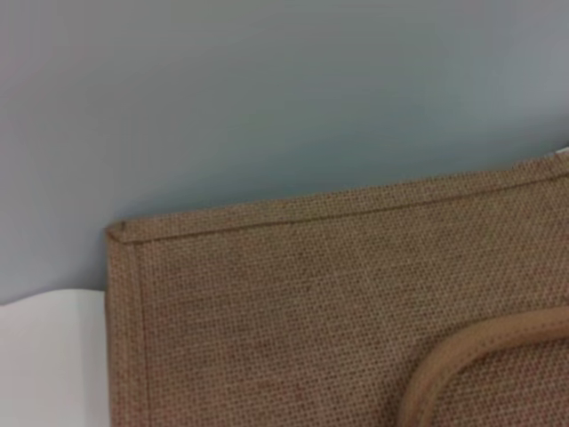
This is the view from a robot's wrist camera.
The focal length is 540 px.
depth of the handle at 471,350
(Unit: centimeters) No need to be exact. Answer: 21 centimeters
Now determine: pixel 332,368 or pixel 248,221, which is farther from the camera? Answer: Pixel 248,221
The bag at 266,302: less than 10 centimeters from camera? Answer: No
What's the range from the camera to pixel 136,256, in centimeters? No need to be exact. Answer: 23 centimeters
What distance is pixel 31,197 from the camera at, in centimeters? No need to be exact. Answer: 22 centimeters
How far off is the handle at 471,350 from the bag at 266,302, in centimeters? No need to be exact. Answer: 8 centimeters
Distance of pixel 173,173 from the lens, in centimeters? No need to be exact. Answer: 23 centimeters
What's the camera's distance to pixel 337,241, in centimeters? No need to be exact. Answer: 24 centimeters
